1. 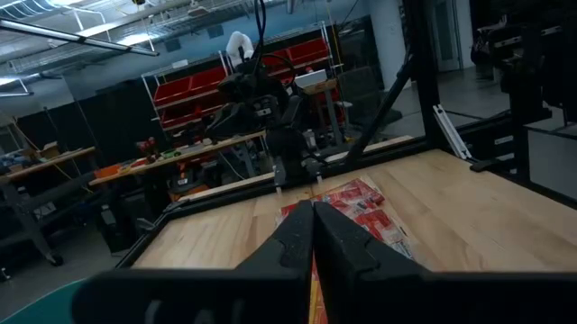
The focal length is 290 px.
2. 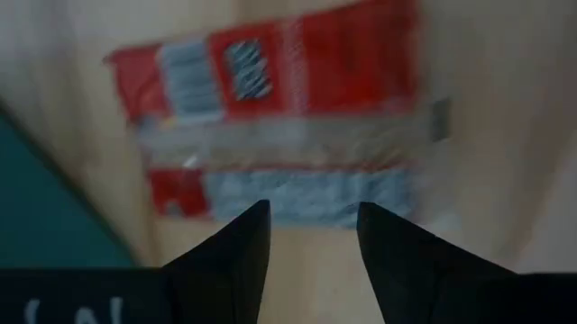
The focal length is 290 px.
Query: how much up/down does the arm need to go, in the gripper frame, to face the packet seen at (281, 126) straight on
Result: Target offset 26 millimeters up.
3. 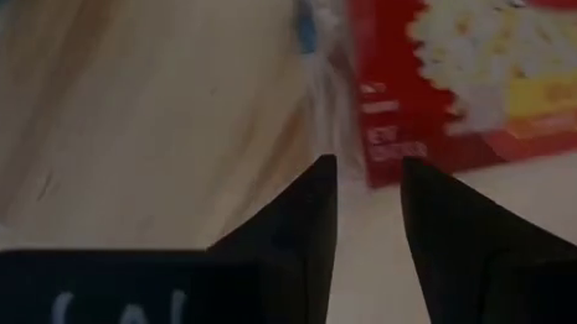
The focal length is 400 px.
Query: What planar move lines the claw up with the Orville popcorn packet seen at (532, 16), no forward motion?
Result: Just 53 millimeters to the right and 38 millimeters up.
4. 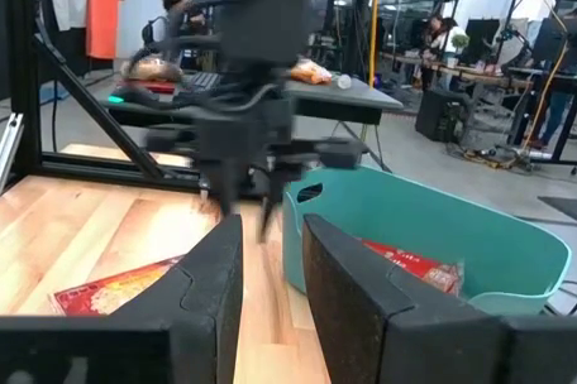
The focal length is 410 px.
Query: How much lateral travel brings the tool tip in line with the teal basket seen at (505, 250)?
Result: 281 millimeters to the right to line up with the teal basket seen at (505, 250).
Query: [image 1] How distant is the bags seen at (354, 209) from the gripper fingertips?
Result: About 400 millimeters.
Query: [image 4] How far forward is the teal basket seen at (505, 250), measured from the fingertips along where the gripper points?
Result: About 282 millimeters.
